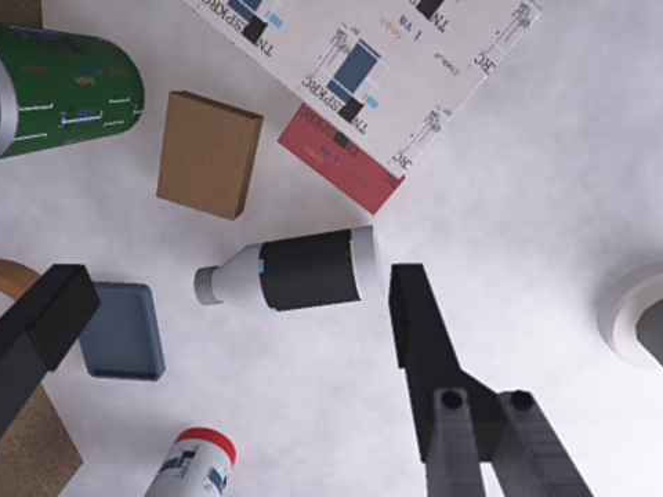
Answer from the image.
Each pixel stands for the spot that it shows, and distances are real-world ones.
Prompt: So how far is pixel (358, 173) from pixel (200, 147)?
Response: 11.0 cm

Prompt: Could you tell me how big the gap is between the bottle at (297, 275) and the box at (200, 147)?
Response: 2.1 cm

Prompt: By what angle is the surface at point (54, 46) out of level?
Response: 90°

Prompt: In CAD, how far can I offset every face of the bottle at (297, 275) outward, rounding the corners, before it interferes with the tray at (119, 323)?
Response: 6.3 cm

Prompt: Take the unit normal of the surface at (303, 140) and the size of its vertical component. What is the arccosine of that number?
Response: 0°

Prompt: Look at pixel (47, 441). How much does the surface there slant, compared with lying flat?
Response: 90°

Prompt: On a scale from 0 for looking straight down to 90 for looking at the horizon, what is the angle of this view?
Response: 23°

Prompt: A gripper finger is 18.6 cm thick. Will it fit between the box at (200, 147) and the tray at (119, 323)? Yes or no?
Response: no

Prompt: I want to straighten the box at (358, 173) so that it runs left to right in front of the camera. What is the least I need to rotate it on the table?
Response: 37°

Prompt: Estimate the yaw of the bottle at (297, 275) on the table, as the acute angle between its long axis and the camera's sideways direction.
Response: 12°

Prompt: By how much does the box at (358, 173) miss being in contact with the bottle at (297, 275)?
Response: 0.6 cm

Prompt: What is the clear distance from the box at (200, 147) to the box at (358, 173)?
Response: 1.6 cm

